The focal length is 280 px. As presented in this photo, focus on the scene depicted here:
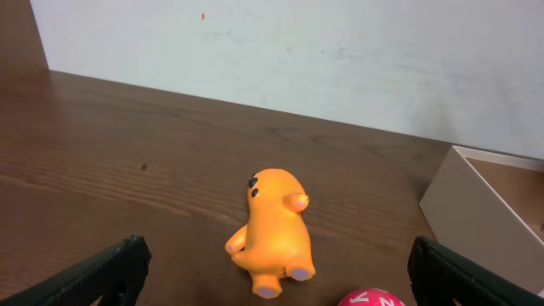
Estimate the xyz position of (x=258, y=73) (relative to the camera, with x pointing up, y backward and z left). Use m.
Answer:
(0.168, -0.579, 0.033)

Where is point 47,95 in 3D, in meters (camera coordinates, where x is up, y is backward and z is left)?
(0.110, -0.516, 0.429)

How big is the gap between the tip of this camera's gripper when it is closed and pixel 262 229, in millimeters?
151

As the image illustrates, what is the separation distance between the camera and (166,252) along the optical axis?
0.273 m

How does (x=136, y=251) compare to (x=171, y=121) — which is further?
(x=171, y=121)

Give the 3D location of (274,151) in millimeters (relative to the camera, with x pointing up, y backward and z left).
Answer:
(3, -470, -1)

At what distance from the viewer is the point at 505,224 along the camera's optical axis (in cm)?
24.5

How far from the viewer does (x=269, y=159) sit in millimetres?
447

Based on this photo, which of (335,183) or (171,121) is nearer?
(335,183)

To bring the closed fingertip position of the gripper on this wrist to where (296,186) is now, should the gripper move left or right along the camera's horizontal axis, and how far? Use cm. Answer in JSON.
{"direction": "right", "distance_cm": 2.4}

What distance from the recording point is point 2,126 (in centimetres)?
41.3

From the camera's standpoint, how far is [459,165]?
328 mm

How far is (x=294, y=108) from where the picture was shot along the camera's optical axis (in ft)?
2.008

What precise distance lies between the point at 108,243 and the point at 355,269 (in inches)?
10.03

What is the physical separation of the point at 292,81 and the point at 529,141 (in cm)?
53.5

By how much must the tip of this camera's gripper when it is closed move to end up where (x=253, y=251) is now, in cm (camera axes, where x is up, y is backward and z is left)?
(-4.7, -13.4, 1.6)

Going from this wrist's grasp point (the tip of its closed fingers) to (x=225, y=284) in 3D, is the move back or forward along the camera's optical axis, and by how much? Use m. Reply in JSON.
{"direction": "forward", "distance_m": 0.160}

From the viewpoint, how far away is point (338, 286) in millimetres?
272

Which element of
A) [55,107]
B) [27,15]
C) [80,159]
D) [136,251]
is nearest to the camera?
[136,251]

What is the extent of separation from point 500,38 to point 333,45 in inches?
11.88

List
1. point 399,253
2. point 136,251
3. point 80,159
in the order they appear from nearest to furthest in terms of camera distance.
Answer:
point 136,251 → point 399,253 → point 80,159

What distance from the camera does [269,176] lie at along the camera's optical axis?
0.304 m

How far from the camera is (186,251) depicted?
0.915 feet

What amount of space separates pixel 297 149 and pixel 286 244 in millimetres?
274

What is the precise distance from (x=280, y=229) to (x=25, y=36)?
68.1cm

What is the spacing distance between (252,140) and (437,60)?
0.390m

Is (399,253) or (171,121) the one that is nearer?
(399,253)
